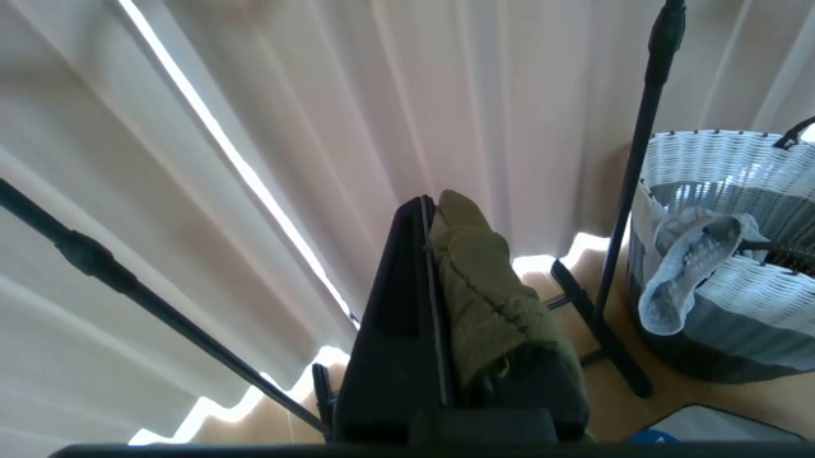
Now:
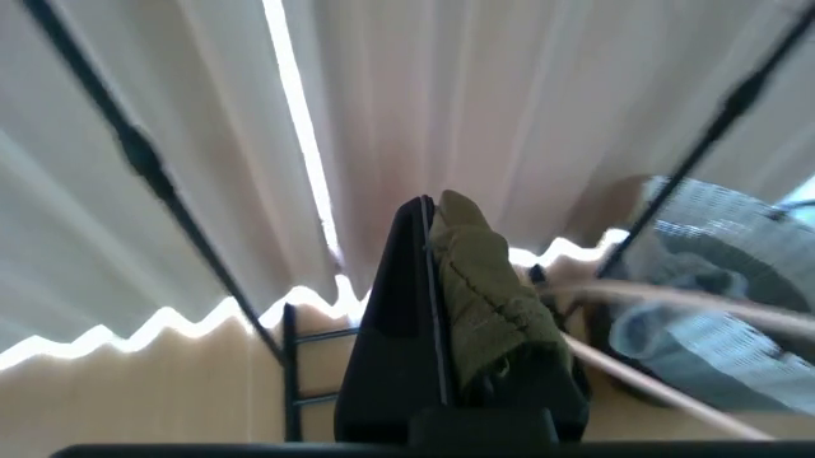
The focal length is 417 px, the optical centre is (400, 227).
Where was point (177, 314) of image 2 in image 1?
[212, 402]
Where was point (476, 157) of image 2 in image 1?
[446, 173]
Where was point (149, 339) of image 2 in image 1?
[193, 432]
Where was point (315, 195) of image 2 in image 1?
[299, 252]
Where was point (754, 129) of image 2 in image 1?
[728, 64]
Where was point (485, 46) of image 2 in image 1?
[409, 66]
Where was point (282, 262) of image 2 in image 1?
[298, 326]
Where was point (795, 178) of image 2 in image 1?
[799, 101]
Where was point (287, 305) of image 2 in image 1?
[316, 367]
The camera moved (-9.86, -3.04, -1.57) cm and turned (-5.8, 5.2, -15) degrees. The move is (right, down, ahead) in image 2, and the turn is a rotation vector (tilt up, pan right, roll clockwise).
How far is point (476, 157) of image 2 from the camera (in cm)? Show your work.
In image 1: (446, 173)
Lens distortion: small
Corrected for the turn = (446, 173) rotated by (5.8, -5.2, 15) degrees = (427, 139)
Disparity in x = 427 - 476 = -49 px
Pixels from centre = 427 - 400 = 27 px
Depth = (focal length * move right - pixels from centre * move ahead) / disparity = (417 * (-9.86) - 27 * (-1.57)) / (-49) = (-4111.62 - (-42.39)) / (-49) = -4069.23 / (-49) = 83.0 cm
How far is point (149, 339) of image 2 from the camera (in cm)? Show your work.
In image 1: (193, 432)
Lens distortion: small
Corrected for the turn = (193, 432) rotated by (5.8, -5.2, 15) degrees = (110, 327)
Disparity in x = 110 - 149 = -39 px
Pixels from centre = 110 - 400 = -290 px
Depth = (focal length * move right - pixels from centre * move ahead) / disparity = (417 * (-9.86) - (-290) * (-1.57)) / (-39) = (-4111.62 - 455.3) / (-39) = -4566.92 / (-39) = 117.1 cm
